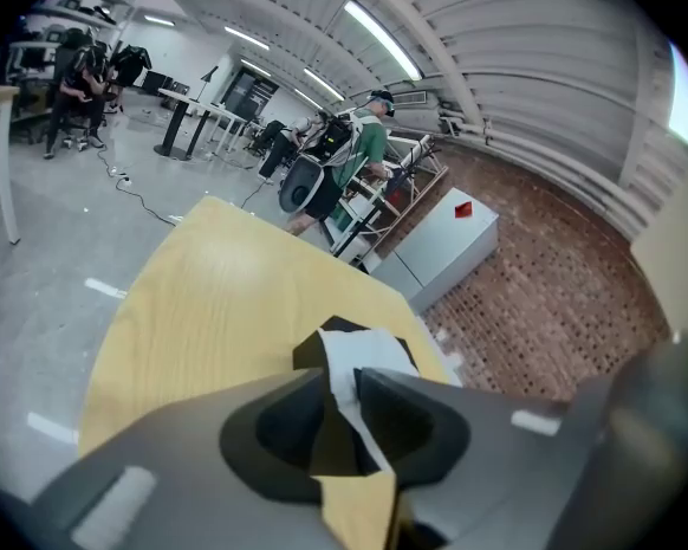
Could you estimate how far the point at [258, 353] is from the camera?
5.9 in.
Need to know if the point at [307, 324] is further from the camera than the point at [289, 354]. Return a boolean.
True
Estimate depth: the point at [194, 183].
58.6 in.
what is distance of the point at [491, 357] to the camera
51.2 in.
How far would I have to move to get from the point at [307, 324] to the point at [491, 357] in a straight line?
75.3 in.
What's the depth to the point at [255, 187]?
98.3 in.
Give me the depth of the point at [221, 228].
9.0 in.
